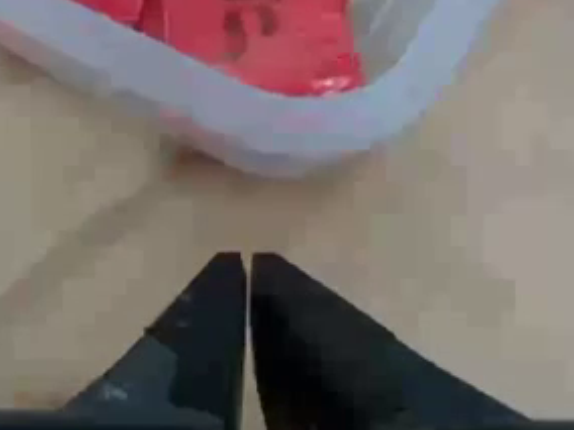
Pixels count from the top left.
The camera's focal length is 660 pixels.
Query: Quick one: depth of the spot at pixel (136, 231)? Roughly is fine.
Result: 171 millimetres
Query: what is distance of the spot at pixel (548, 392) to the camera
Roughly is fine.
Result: 167 millimetres
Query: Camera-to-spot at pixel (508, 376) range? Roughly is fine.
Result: 168 millimetres
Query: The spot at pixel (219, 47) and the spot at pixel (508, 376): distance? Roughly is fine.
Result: 108 millimetres
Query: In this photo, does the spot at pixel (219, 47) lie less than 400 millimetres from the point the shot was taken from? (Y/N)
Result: Y
